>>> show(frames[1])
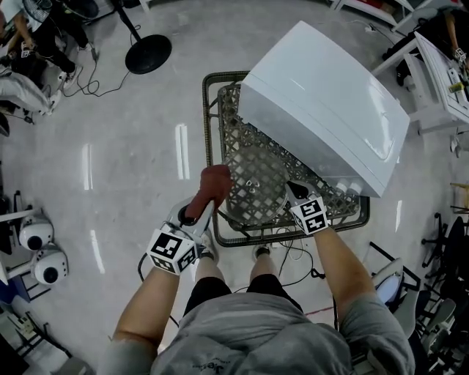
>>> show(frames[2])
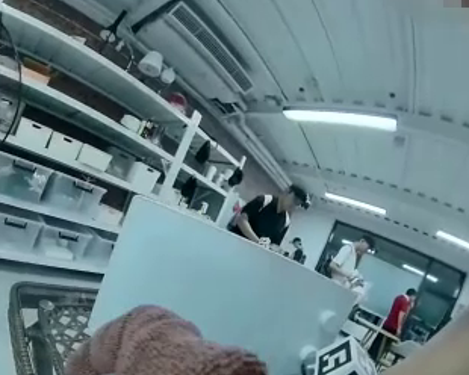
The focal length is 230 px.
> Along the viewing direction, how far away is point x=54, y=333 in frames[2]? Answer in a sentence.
Looking through the camera, point x=54, y=333 in frames[2] is about 0.8 feet away.
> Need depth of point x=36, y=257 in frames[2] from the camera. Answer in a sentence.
From where the picture was taken, point x=36, y=257 in frames[2] is about 4.3 feet away.
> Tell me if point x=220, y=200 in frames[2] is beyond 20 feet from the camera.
No
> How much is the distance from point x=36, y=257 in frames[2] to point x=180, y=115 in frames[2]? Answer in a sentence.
Taking depth into account, point x=36, y=257 in frames[2] and point x=180, y=115 in frames[2] are 6.3 feet apart.
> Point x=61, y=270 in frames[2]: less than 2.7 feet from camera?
No
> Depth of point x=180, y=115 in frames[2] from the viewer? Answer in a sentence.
Measured from the camera, point x=180, y=115 in frames[2] is 7.7 feet away.
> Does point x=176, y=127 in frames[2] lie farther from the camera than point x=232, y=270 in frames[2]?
Yes
